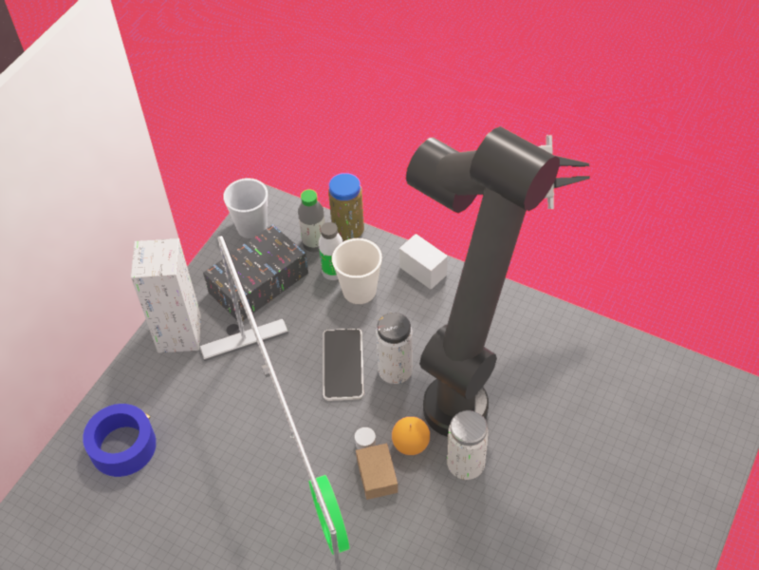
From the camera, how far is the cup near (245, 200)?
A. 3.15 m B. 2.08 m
B
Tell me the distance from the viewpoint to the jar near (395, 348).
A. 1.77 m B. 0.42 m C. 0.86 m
A
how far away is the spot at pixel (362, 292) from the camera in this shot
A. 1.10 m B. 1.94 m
B
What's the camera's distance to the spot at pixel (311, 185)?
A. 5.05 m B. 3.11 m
B
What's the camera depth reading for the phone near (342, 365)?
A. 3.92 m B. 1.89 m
B
